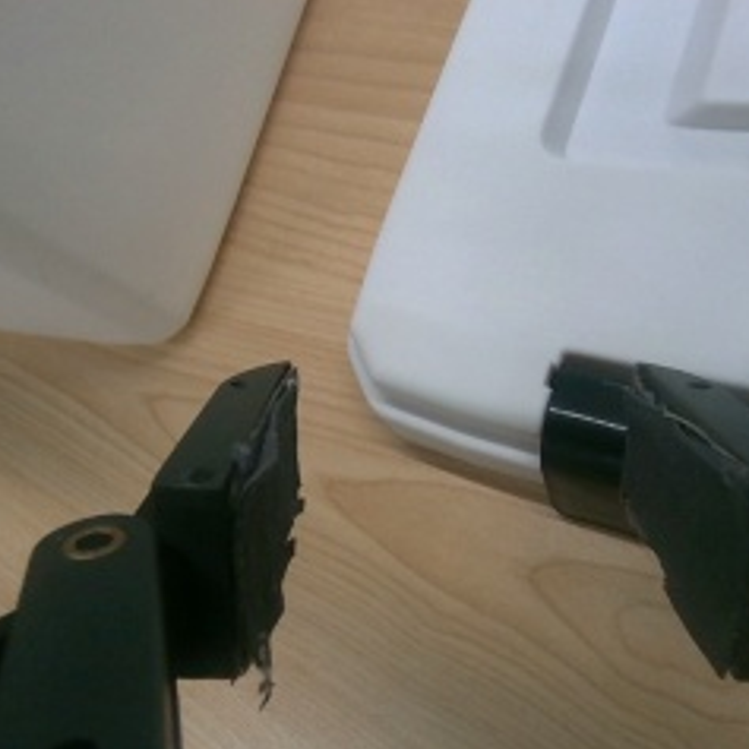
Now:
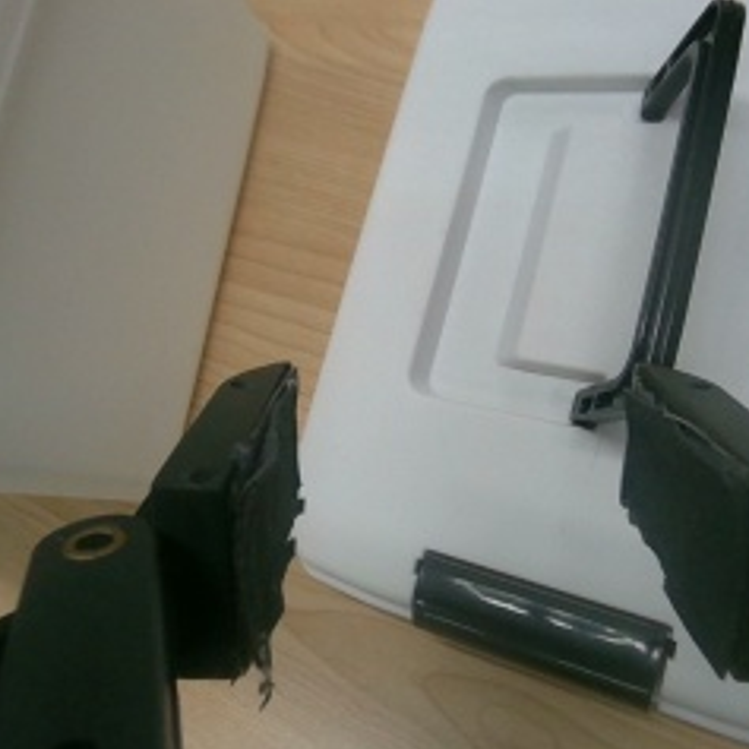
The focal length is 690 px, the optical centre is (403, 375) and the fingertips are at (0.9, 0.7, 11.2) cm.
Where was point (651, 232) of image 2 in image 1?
out of view
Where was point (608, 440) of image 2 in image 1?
out of view
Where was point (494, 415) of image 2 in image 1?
[668, 175]
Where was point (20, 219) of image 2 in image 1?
out of view
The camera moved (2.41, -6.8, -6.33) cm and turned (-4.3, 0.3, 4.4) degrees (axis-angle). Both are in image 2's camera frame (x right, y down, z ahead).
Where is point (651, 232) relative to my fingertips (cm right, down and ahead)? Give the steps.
Match in image 1: out of view, so can't triangulate
Depth by eye ≈ 19.6 cm
Right of the camera = (x − centre x) × depth / focal length = (651 − 403) × 19.6 / 690 = 7.0 cm
Down from the camera = (y − centre y) × depth / focal length = (232 − 375) × 19.6 / 690 = -4.1 cm
Offset = (right, down, depth) − fingertips = (7.0, -4.1, 19.6) − (0.9, 0.7, 11.2) = (6.1, -4.8, 8.4) cm
Between the fingers? no
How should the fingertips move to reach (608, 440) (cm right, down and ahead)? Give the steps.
Match in image 1: out of view, so can't triangulate
Depth by eye ≈ 18.6 cm
Right of the camera = (x − centre x) × depth / focal length = (608 − 403) × 18.6 / 690 = 5.5 cm
Down from the camera = (y − centre y) × depth / focal length = (440 − 375) × 18.6 / 690 = 1.8 cm
Offset = (right, down, depth) − fingertips = (5.5, 1.8, 18.6) − (0.9, 0.7, 11.2) = (4.6, 1.1, 7.4) cm
Between the fingers? no
